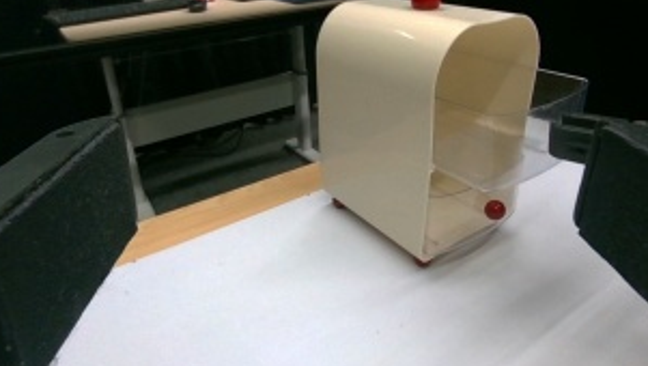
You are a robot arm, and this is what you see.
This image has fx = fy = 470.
Prompt: In terms of depth, which comes first from the camera: point (427,11) or point (308,65)? Tell me briefly.
Response: Should be point (427,11).

Prompt: I'm trying to figure out if point (427,341) or point (192,82) is closer to the camera. Which? Answer in a sentence.
Response: Point (427,341) is closer.

Prompt: distance from camera to point (636,201)? Answer in a sentence.
Response: The camera is 0.080 m from point (636,201).

